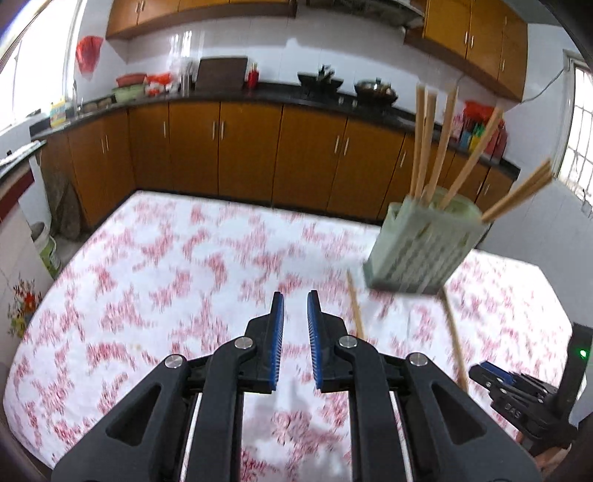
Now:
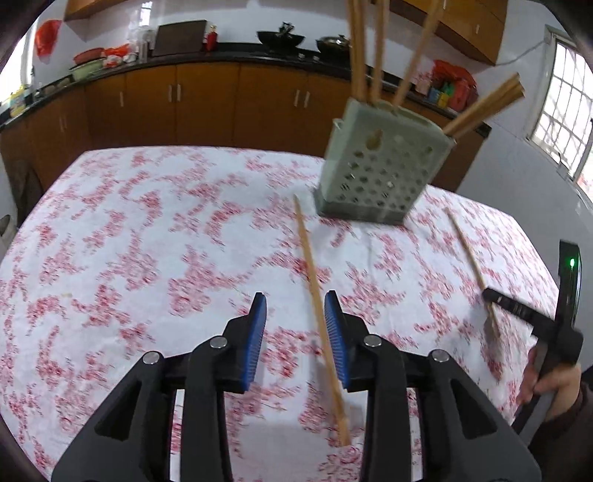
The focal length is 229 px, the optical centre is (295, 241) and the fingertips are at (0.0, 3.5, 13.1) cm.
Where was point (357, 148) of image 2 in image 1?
[408, 238]
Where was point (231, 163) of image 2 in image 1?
[288, 231]
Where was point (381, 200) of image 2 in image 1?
[422, 278]
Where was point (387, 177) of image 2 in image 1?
[429, 260]
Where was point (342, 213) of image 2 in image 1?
[388, 288]
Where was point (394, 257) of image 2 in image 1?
[428, 327]
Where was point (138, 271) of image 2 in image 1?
[210, 336]
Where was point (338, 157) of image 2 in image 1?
[390, 244]
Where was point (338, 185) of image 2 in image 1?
[387, 267]
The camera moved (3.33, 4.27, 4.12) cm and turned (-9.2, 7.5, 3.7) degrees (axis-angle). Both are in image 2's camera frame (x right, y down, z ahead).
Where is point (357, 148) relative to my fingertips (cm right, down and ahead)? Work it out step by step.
Same point in image 1: (408, 238)
Lens distortion: too large to triangulate
Estimated depth ≈ 20.8 cm
Right of the camera ≈ 6.1 cm
Down from the camera ≈ -9.2 cm
From the fingertips = (right, down, depth) - fingertips = (6.1, -9.2, 20.8) - (0.0, 3.5, 13.1) = (6.1, -12.7, 7.7) cm
Between the fingers? no
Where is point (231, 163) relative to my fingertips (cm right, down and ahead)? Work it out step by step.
Same point in image 1: (288, 231)
Lens distortion: too large to triangulate
Estimated depth ≈ 31.2 cm
Right of the camera ≈ -9.4 cm
Down from the camera ≈ -11.4 cm
From the fingertips = (right, down, depth) - fingertips = (-9.4, -11.4, 31.2) - (0.0, 3.5, 13.1) = (-9.4, -14.9, 18.1) cm
Between the fingers? no
